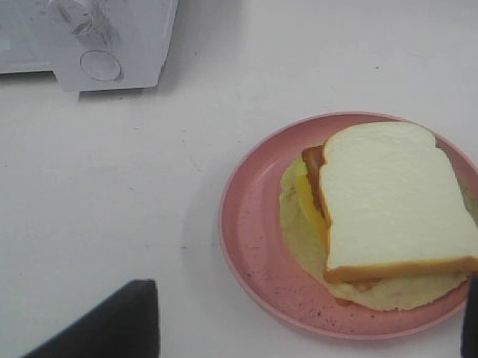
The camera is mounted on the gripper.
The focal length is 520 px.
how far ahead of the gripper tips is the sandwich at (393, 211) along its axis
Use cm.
23.5 cm.
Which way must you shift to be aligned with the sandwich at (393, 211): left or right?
Right.
